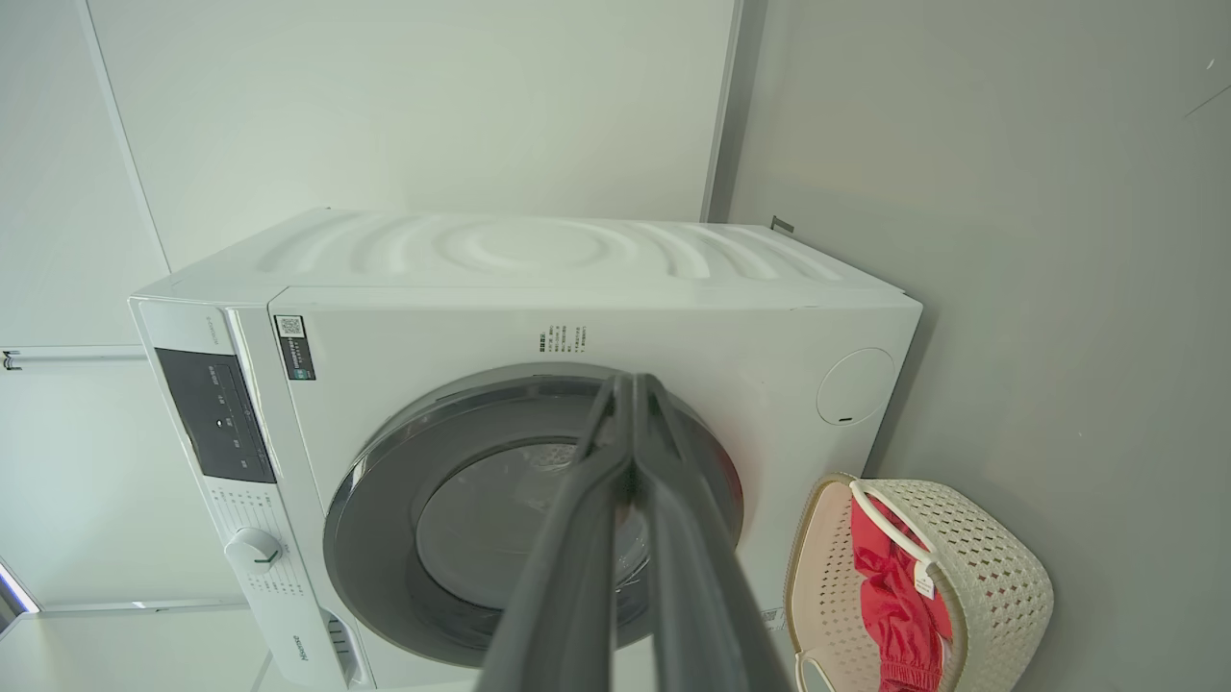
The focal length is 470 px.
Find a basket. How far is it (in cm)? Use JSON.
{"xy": [1000, 576], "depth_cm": 35.3}
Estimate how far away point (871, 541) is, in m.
0.458
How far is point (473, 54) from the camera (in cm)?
78.3
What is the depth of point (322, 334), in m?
0.364
